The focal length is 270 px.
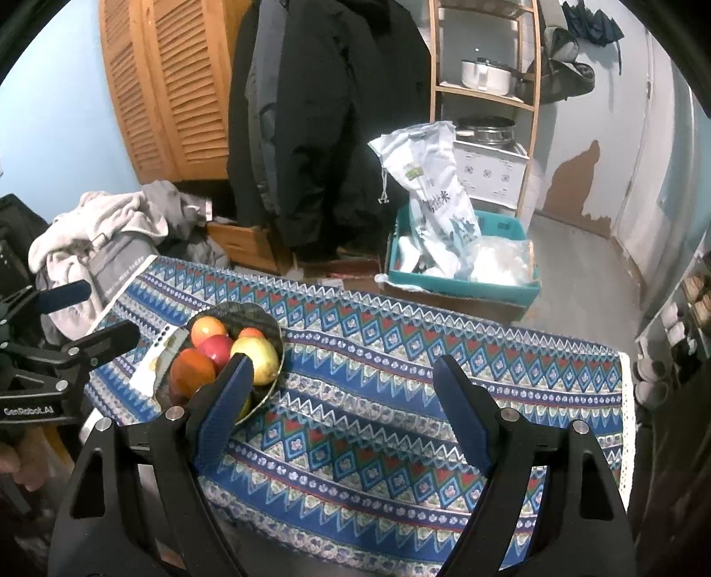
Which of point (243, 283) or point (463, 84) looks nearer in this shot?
point (243, 283)

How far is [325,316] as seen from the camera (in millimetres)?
449

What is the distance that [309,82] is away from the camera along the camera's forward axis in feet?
1.494

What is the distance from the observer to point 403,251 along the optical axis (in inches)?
25.46

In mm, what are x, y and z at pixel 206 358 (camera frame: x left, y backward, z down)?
(185, -329, 96)

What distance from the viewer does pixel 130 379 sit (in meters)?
0.395

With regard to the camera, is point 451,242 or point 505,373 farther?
point 451,242

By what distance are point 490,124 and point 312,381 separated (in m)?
0.838

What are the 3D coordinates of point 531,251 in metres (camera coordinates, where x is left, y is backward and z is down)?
(-0.376, -0.454, -0.072)

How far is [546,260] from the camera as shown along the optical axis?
3.463 ft

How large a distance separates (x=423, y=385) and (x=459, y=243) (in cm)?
34.4

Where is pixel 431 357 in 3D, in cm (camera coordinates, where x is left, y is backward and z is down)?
(-13.6, -40.0, 11.0)

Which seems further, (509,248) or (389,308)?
(509,248)

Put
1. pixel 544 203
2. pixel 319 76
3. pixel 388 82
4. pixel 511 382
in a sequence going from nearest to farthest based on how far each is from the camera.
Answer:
pixel 511 382, pixel 319 76, pixel 388 82, pixel 544 203

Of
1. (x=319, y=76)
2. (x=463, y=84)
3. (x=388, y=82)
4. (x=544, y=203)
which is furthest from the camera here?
(x=544, y=203)

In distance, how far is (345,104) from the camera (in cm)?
50.0

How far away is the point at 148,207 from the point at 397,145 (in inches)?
28.19

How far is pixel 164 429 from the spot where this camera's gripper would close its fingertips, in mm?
88

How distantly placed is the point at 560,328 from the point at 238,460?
1.092 m

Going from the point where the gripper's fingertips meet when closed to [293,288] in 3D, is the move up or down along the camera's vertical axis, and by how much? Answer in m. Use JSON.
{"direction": "up", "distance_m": 0.034}

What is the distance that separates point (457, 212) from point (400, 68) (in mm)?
400

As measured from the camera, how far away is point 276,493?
25.7cm

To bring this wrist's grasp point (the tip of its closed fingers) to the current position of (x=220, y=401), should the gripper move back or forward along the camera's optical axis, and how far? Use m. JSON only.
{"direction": "back", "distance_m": 0.051}

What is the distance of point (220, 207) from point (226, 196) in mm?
58

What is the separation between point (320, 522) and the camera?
0.236 meters

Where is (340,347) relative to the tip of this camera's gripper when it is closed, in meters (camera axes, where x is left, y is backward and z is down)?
(0.007, -0.279, 0.054)

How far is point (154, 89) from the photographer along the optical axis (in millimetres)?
590
